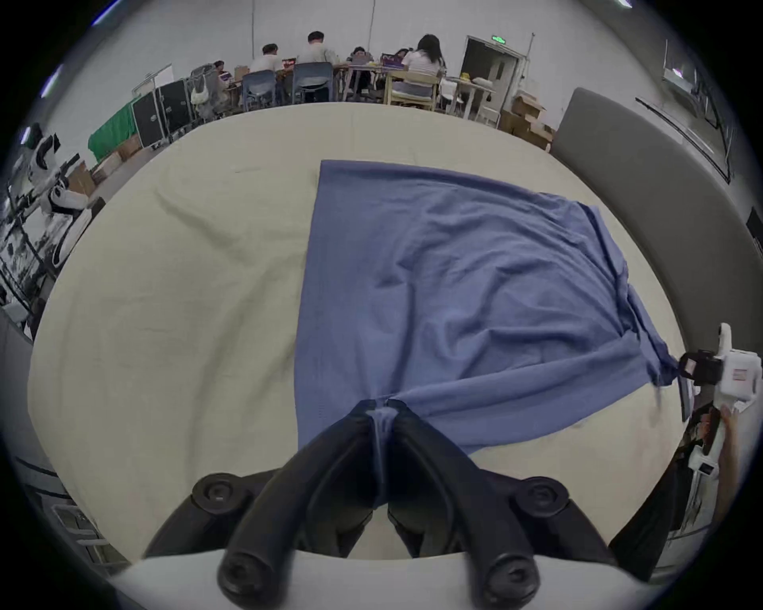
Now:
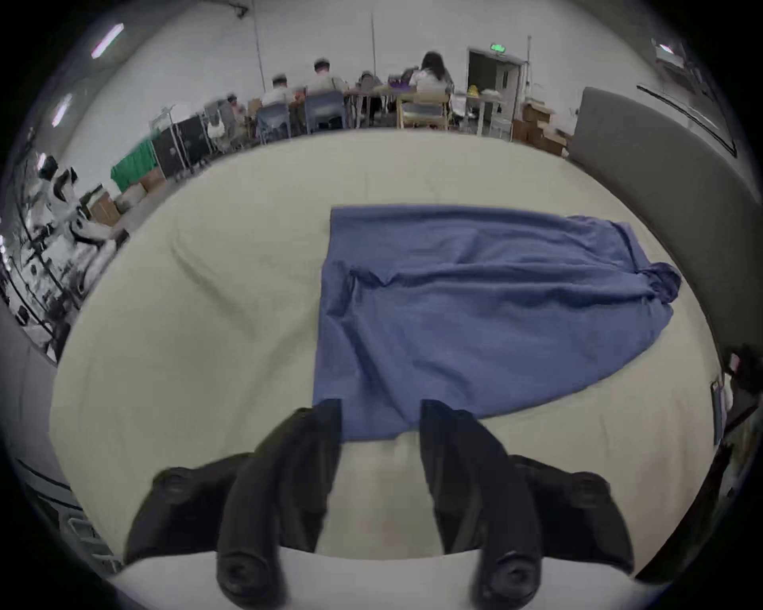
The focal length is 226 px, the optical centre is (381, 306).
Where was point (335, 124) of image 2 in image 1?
[321, 95]
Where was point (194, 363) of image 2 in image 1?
[182, 290]
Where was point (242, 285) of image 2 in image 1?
[234, 221]
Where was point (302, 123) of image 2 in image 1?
[288, 94]
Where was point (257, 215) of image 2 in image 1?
[248, 167]
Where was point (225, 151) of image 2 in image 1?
[207, 118]
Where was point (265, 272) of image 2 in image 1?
[257, 210]
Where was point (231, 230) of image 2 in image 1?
[221, 179]
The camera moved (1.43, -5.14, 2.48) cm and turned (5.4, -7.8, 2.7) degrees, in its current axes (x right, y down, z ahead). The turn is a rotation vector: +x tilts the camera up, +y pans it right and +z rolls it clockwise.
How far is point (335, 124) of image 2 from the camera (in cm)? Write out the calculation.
Same point in image 1: (321, 95)
Lens distortion: too large to triangulate
Depth by eye ≈ 219.9 cm
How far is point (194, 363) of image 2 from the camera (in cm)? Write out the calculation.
Same point in image 1: (182, 290)
Lens distortion: too large to triangulate
Depth by eye ≈ 18.4 cm
